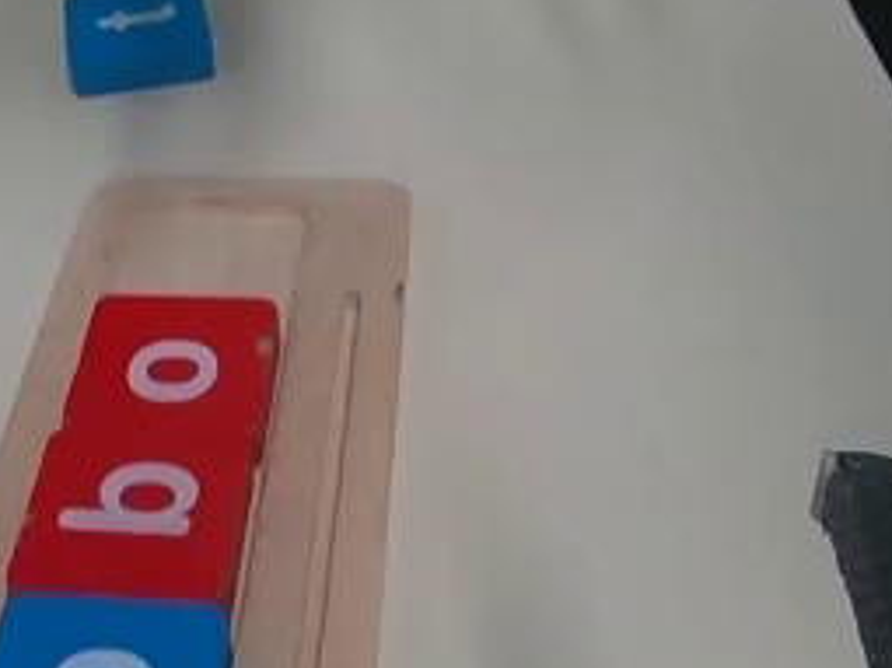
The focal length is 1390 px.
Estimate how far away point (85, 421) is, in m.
0.206
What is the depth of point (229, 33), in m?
0.304
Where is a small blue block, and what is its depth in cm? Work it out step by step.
Pixel: (131, 40)
Edge pixels: (69, 46), (208, 29)
Apparent span = sqrt((208 - 69)^2 + (46 - 29)^2) = 140 px
Actual span ≈ 2.9 cm
Distance from the camera = focal length * actual span / apparent span = 1390 * 2.9 / 140 = 28.8 cm
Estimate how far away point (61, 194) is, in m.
0.265
